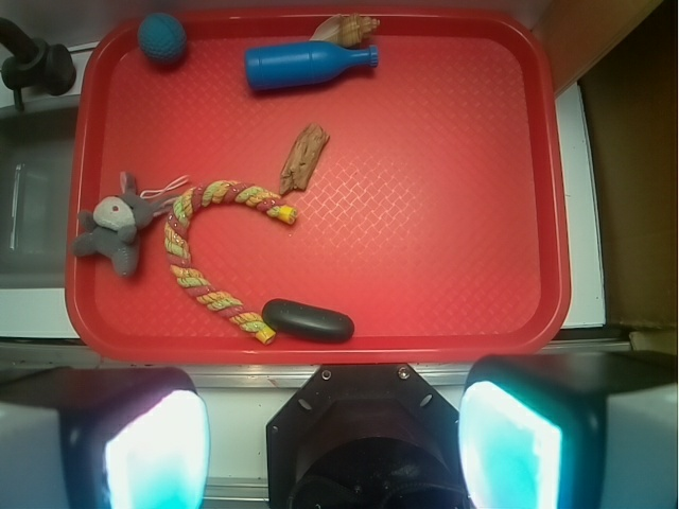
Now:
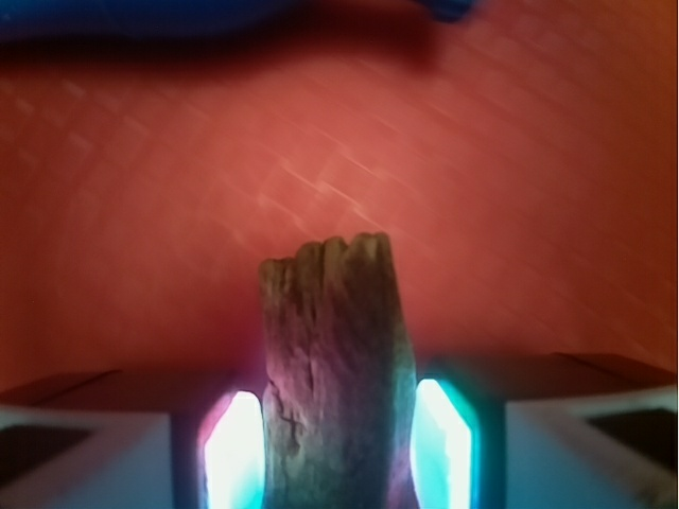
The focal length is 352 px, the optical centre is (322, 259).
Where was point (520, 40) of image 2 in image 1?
[375, 86]
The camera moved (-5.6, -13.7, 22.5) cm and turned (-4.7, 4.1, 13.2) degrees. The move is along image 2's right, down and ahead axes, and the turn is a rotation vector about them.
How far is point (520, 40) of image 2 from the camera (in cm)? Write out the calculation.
Same point in image 1: (375, 86)
Lens distortion: too large to triangulate
Depth ≈ 7.0 cm
